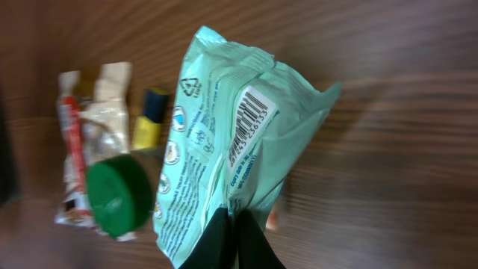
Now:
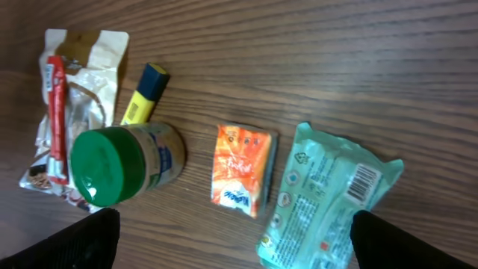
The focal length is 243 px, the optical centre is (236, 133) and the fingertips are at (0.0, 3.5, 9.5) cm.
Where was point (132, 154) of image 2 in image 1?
[138, 180]
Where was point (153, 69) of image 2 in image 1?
[153, 93]
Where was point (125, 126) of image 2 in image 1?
[132, 153]
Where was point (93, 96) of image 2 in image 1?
[105, 128]
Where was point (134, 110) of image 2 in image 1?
[142, 135]
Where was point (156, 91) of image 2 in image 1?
[159, 113]
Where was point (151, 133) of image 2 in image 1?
[157, 156]
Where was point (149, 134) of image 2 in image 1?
[154, 158]
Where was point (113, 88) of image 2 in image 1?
[123, 117]
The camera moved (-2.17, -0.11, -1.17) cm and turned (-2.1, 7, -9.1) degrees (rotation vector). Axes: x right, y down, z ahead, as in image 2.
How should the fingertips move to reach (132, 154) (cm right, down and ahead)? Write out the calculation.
Same point in image 1: (138, 180)
Lens distortion: small
With the camera's turn undone = (138, 180) rotated by (2.1, -7, 9.1) degrees = (96, 154)
Disparity in x = 96 − 132 = -36 px
Pixels from centre = 96 − 236 = -140 px
Depth = (focal length × move right − pixels from centre × move ahead) / disparity = (243 × (-2.17) − (-140) × (-1.17)) / (-36) = (-527.31 − 163.8) / (-36) = -691.11 / (-36) = 19.2 cm
Right of the camera = (x − centre x) × depth / focal length = (132 − 236) × 19.2 / 243 = -8.2 cm
Down from the camera = (y − centre y) × depth / focal length = (154 − 133) × 19.2 / 243 = 1.7 cm
From the fingertips = (right, down, depth) − fingertips = (-8.2, 1.7, 19.2) − (0.0, 3.5, 9.5) = (-8.2, -1.8, 9.7) cm
Between the fingers? no
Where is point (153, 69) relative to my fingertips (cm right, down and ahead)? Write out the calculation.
Same point in image 1: (153, 93)
Lens distortion: small
With the camera's turn undone = (153, 93) rotated by (2.1, -7, 9.1) degrees = (126, 66)
Disparity in x = 126 − 153 = -27 px
Pixels from centre = 126 − 236 = -110 px
Depth = (focal length × move right − pixels from centre × move ahead) / disparity = (243 × (-2.17) − (-110) × (-1.17)) / (-27) = (-527.31 − 128.7) / (-27) = -656.01 / (-27) = 24.3 cm
Right of the camera = (x − centre x) × depth / focal length = (153 − 236) × 24.3 / 243 = -8.3 cm
Down from the camera = (y − centre y) × depth / focal length = (69 − 133) × 24.3 / 243 = -6.4 cm
From the fingertips = (right, down, depth) − fingertips = (-8.3, -6.4, 24.3) − (0.0, 3.5, 9.5) = (-8.3, -9.9, 14.8) cm
Between the fingers? no
